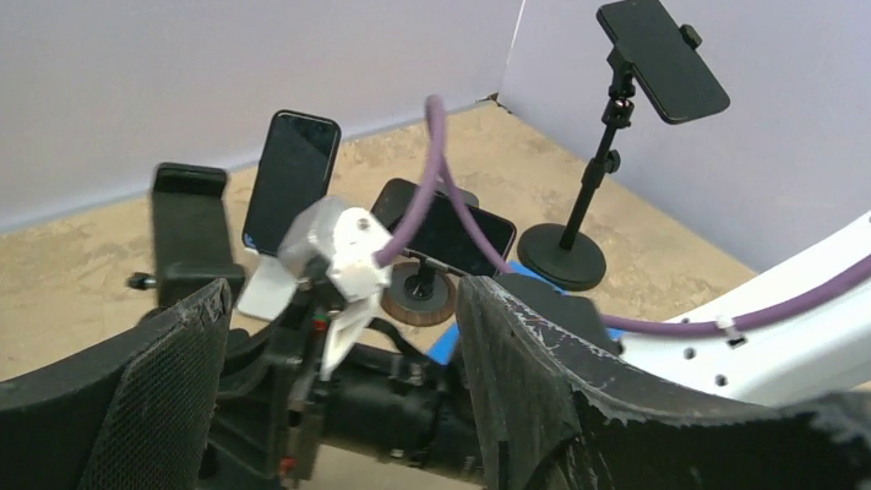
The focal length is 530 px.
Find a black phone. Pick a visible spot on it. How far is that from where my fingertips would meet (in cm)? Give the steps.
Where the fingertips would meet: pixel (354, 290), depth ≈ 14.8 cm
Black phone: pixel (304, 135), depth ≈ 54.4 cm
Forward = object depth - fingertip depth = 54.4 - 14.8 = 39.6 cm
Right of the fingertips ≈ -7.3 cm
Down from the fingertips ≈ -9.3 cm
Total distance = √(forward² + right² + down²) = √(39.6² + (-7.3)² + (-9.3)²) = 41.3 cm
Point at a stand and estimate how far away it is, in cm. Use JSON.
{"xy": [560, 254], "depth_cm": 66.6}
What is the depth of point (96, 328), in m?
0.521
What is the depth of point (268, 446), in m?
0.279
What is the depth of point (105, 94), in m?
0.608
